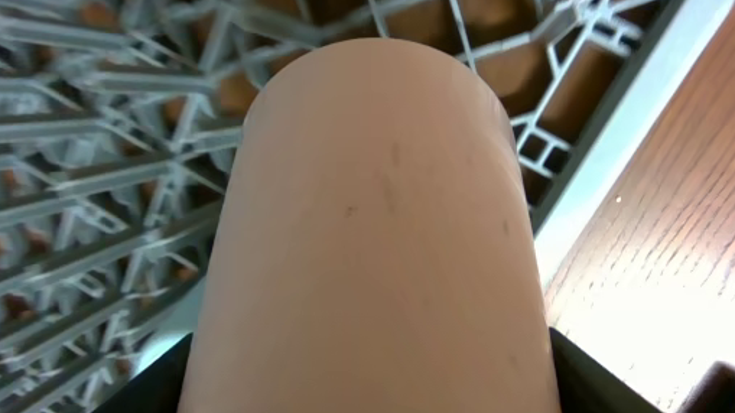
Which is closer to where the photo was taken from, the spot at (267,243) or the spot at (653,267)? spot at (267,243)
What's the camera's distance to the spot at (194,191) (cm)? Number only. 29.0
In terms of distance from the camera, does the spot at (537,74) exceed the spot at (690,28)? True or false? true
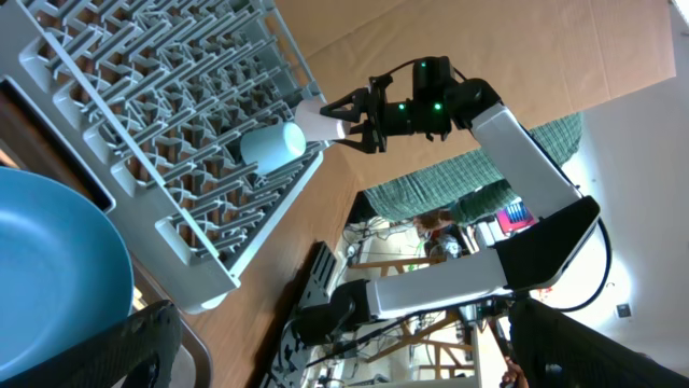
Which is closer to where the photo was taken from, the spot at (168,149) or the spot at (196,80)? spot at (168,149)
What's the camera's distance to the spot at (443,144) (cm)? Number only. 94.6
In terms of distance from the camera, does the spot at (26,333) exceed the spot at (353,59)? True or false? false
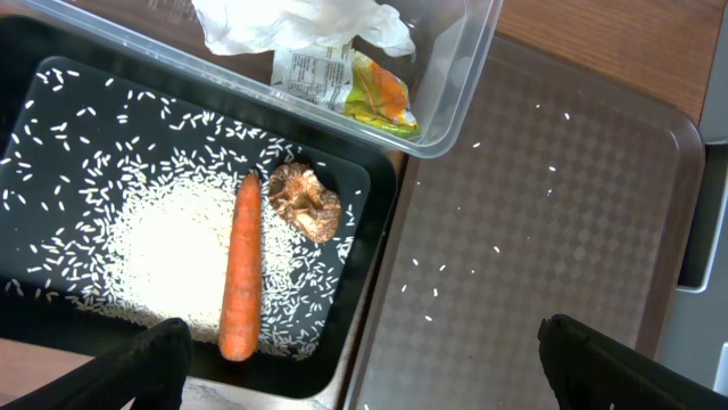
Which is closer to where the photo was taken from, the spot at (209,153) or the spot at (155,362)? spot at (155,362)
What's the camera's distance to the spot at (164,224) (cm)? Number only. 27.0
